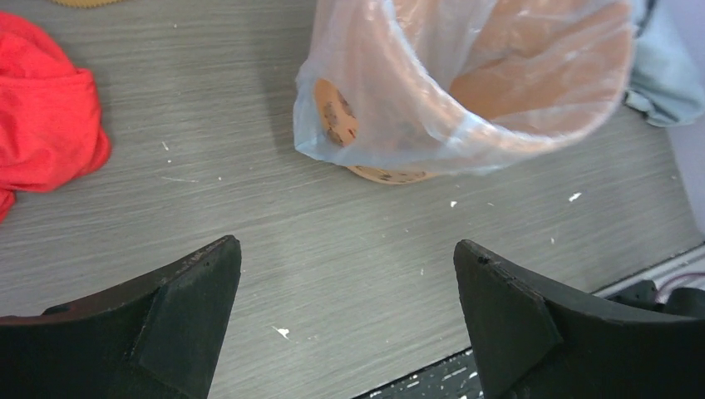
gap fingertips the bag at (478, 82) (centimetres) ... 34.7
